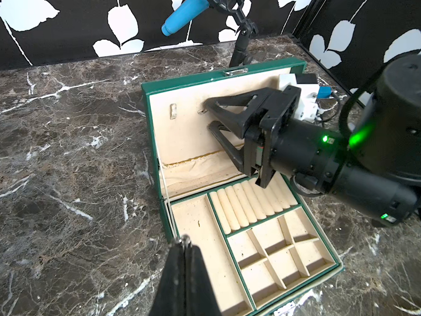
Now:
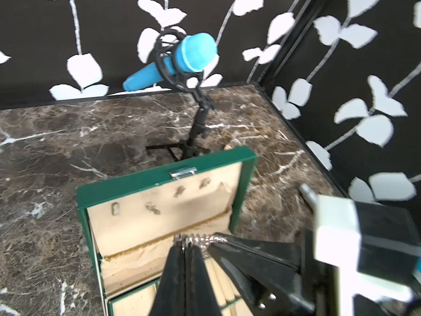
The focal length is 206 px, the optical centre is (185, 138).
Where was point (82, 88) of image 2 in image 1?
[121, 43]
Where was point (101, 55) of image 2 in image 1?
[137, 7]
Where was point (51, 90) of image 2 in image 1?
[94, 46]
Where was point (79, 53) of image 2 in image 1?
[117, 4]
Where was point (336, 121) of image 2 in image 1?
[386, 60]
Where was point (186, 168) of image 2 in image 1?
[238, 69]
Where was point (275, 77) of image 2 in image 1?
[312, 25]
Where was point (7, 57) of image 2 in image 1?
[57, 12]
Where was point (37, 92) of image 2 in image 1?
[82, 48]
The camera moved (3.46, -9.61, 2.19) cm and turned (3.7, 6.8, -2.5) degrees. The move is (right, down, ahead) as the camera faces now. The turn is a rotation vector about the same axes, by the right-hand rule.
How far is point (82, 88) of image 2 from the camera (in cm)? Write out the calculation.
Match in image 1: (121, 43)
Lens distortion: small, but non-square pixels can throw off triangulation
Depth by eye ≈ 52.8 cm
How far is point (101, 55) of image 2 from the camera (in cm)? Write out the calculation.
Match in image 1: (137, 7)
Lens distortion: small, but non-square pixels can throw off triangulation
Depth by eye ≈ 48.5 cm
